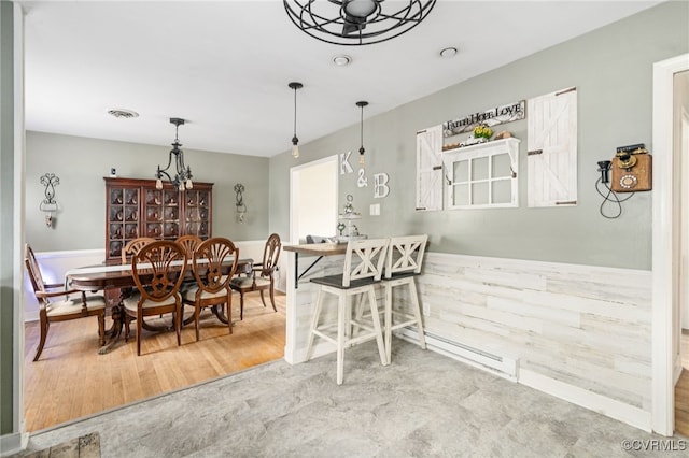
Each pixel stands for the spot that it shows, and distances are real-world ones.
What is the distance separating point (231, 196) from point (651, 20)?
17.8ft

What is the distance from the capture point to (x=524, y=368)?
240 centimetres

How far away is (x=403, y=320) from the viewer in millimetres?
3266

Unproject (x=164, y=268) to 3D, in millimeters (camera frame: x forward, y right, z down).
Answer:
(3131, -1731, 377)

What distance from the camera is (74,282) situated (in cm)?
295

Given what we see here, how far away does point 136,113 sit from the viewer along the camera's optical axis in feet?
11.8

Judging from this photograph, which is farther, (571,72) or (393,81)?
(393,81)

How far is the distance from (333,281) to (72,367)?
230 cm

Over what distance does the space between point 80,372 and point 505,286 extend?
345cm

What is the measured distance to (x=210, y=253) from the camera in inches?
130

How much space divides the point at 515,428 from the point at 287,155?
15.7ft

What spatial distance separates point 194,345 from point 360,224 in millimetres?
2199

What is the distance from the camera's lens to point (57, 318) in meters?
2.88

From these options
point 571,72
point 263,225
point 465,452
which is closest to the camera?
point 465,452

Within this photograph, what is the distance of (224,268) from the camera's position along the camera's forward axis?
3564 mm

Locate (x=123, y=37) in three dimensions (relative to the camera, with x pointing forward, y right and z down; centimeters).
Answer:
(212, -144, -125)

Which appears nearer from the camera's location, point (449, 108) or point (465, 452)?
point (465, 452)

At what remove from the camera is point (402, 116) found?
11.1ft

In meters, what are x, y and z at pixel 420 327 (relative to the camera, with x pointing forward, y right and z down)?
(3.02, 0.70, 0.91)

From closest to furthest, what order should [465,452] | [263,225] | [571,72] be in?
[465,452]
[571,72]
[263,225]

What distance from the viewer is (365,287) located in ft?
8.42

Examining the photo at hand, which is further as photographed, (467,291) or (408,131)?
(408,131)

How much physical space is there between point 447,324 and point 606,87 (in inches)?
82.1
